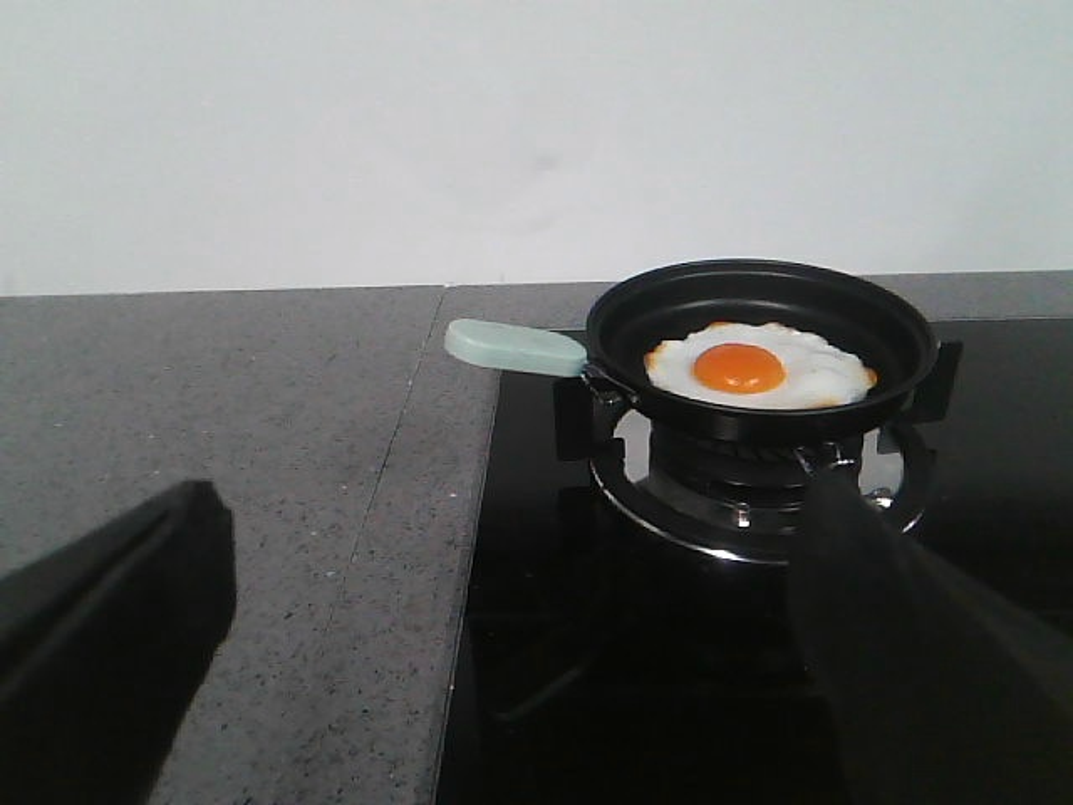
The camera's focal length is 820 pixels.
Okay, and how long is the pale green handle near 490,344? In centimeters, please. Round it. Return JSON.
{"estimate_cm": 6}

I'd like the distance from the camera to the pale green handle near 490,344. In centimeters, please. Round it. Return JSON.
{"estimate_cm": 34}

